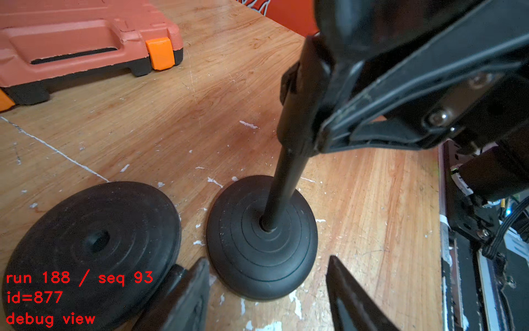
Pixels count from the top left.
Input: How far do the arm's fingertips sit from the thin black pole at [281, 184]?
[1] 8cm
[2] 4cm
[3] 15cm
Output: [2]
